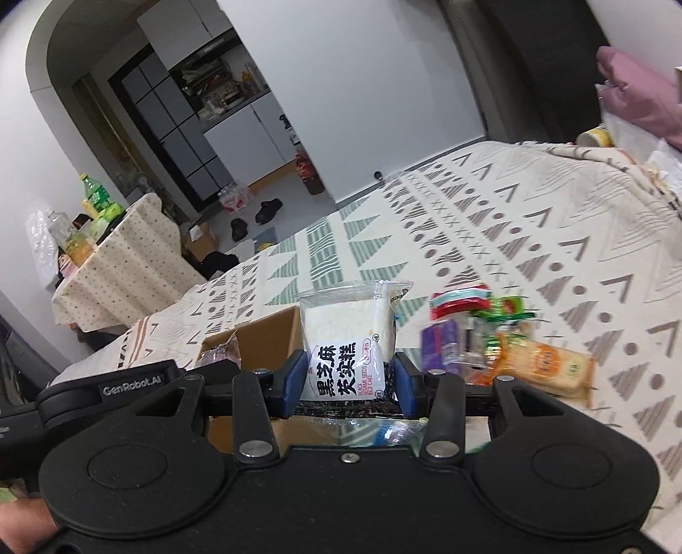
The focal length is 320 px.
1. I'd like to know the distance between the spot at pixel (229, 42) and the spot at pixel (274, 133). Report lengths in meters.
Estimated: 1.02 m.
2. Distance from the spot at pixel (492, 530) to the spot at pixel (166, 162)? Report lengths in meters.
Around 3.69 m, point to point.
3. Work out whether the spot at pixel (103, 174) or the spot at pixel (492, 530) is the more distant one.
Looks like the spot at pixel (103, 174).
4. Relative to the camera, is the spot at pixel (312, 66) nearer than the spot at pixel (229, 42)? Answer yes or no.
yes
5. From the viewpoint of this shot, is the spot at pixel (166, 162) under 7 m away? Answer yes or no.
yes
